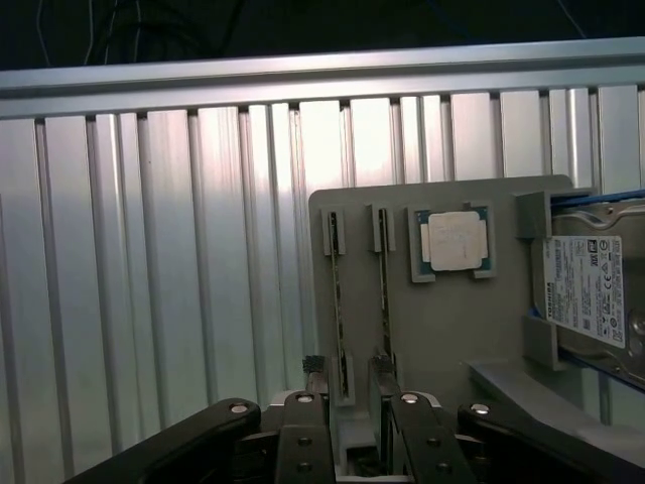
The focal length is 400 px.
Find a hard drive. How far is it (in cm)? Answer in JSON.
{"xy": [590, 292], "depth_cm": 23.8}
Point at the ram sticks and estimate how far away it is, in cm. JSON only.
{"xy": [336, 313], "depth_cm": 30.3}
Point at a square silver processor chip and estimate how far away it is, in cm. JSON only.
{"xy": [456, 240], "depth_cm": 29.4}
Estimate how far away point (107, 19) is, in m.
1.149
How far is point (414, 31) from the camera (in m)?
1.123
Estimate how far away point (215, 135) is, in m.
0.313
